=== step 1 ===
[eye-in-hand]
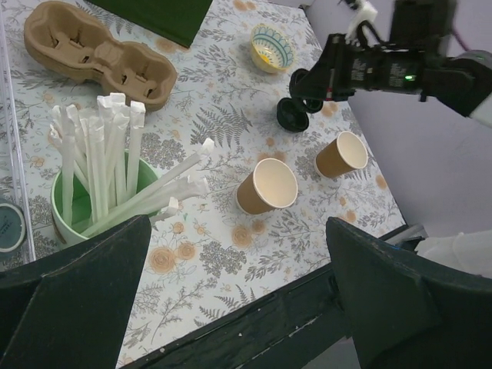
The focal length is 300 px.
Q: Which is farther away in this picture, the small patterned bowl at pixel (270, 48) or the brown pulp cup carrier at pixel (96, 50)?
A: the small patterned bowl
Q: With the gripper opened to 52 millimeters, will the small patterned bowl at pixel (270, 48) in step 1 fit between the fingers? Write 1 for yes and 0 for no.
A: 0
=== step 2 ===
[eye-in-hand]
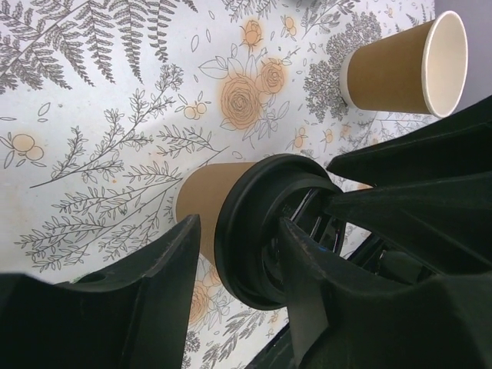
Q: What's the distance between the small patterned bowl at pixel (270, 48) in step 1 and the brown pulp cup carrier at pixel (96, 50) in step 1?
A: 430 millimeters
